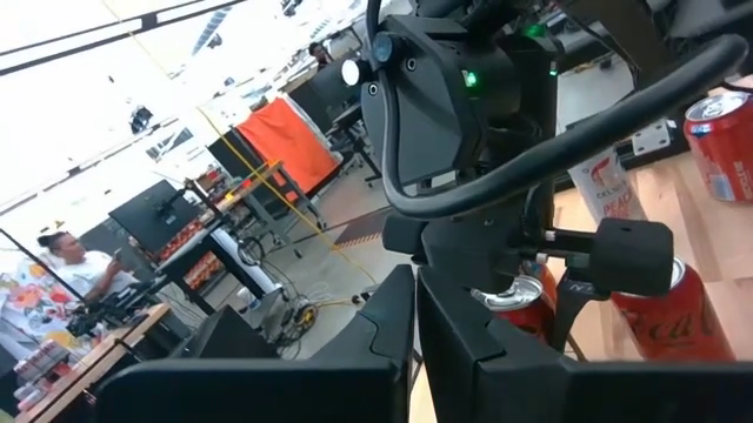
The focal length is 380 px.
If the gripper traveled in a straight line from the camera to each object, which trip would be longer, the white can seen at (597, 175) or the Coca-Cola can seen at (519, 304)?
the white can

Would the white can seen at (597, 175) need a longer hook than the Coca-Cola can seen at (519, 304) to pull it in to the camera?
yes

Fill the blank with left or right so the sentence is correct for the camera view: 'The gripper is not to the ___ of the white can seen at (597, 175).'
right

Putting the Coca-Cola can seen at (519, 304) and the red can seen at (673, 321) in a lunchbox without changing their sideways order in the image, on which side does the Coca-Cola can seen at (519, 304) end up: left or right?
left

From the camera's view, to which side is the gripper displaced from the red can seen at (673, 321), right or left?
left

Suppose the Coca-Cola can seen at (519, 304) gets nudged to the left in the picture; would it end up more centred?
yes

